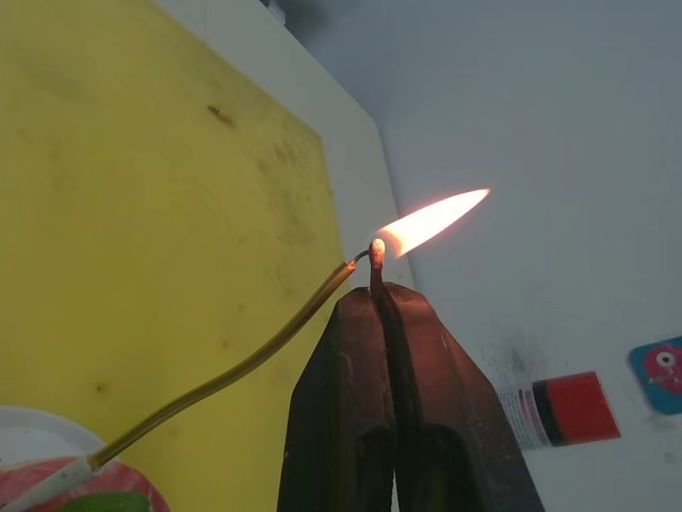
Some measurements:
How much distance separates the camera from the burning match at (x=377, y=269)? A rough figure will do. Looks like 4 in.
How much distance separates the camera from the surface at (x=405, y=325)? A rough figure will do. Looks like 3 in.
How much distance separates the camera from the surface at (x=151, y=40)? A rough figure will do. Looks like 12 in.
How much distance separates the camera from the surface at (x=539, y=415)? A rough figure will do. Looks like 16 in.
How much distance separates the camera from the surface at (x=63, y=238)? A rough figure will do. Looks like 8 in.
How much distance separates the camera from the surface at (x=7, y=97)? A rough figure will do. Looks like 8 in.
